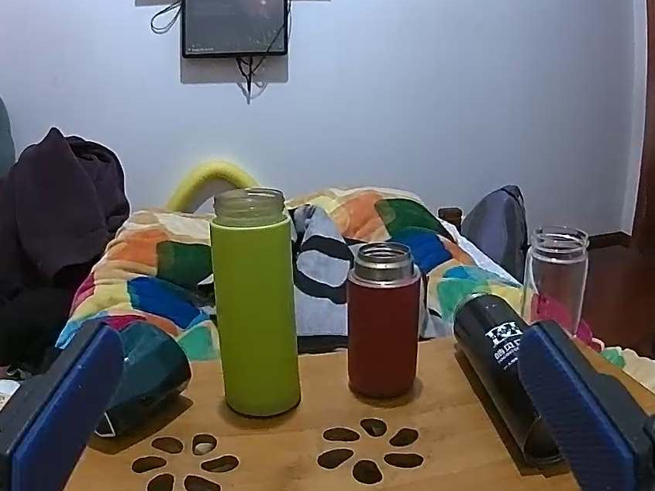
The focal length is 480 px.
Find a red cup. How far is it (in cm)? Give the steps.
Pixel: (384, 320)
Edges: (347, 321), (419, 321)
Apparent size = 419 − 347 = 72 px
Real size ≈ 6.0 cm
Distance from the camera = focal length × real size ÷ apparent size = 480 × 6.0 ÷ 72 = 40.0 cm
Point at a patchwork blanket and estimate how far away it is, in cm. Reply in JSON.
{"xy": [166, 261], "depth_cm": 88.4}
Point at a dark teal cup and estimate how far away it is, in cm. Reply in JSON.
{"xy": [147, 382], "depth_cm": 33.2}
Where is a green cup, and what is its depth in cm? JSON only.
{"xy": [256, 303], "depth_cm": 34.6}
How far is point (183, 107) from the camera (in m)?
1.81
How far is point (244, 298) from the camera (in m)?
0.34
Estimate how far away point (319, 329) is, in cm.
57.6
